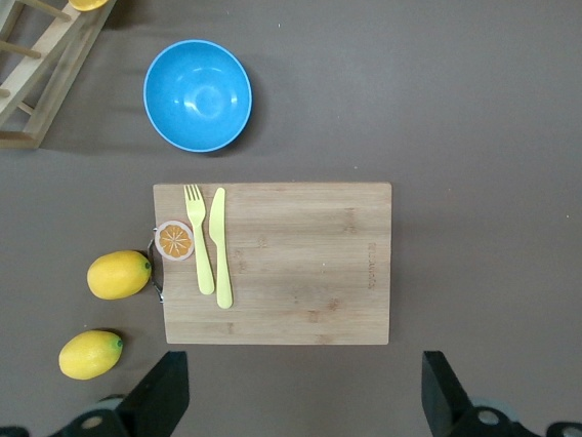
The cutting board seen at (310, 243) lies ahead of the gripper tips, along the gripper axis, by 15.5 inches.
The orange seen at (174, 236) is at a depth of 21.8 inches.
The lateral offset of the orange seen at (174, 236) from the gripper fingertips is 8.2 inches left.
